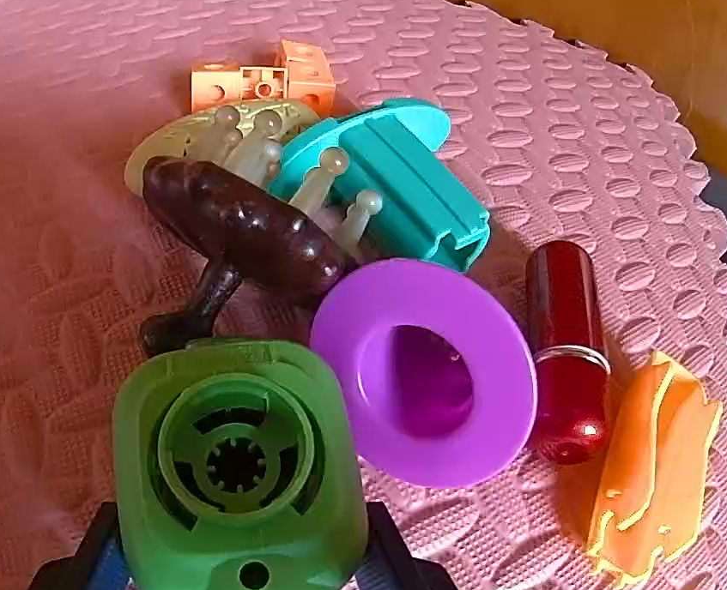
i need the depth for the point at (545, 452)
0.137 metres

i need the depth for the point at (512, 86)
0.285 metres

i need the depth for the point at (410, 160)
0.162 metres

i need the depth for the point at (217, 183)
0.110 metres

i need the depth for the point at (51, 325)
0.142 metres

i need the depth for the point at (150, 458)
0.089 metres

